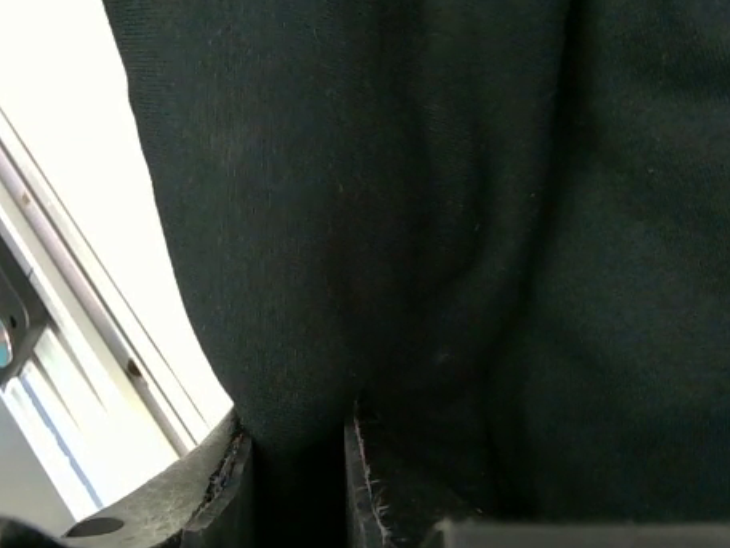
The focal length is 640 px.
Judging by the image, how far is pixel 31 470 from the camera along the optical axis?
34.0cm

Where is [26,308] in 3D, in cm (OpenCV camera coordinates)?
(-15.9, 1.6, 28.7)

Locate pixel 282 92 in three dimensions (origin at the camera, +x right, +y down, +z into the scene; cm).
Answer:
(-1.4, -3.1, 11.1)

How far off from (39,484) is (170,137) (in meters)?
0.306

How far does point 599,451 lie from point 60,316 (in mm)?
238

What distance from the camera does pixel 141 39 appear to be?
110mm

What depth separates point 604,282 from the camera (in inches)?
5.55

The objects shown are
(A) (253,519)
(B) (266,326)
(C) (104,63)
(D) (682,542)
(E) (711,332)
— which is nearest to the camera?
(D) (682,542)

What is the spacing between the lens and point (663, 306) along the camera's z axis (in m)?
0.137

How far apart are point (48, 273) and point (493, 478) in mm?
218

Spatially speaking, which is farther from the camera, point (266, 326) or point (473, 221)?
point (473, 221)

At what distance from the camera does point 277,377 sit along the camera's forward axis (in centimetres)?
11.4

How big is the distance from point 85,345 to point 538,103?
0.223 metres

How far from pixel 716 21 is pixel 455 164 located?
5.3 centimetres

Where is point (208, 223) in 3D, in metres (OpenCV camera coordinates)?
(-0.028, -0.009, 0.112)

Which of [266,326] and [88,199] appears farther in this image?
[88,199]

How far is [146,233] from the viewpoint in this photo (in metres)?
0.239

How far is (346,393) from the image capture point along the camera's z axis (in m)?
0.123

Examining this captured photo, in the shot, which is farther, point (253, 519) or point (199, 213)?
point (199, 213)

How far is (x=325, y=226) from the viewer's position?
0.377 feet

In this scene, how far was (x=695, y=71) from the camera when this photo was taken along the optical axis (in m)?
0.127

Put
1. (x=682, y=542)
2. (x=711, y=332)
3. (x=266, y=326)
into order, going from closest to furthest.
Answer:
(x=682, y=542) < (x=266, y=326) < (x=711, y=332)

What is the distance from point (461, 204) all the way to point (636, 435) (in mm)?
65
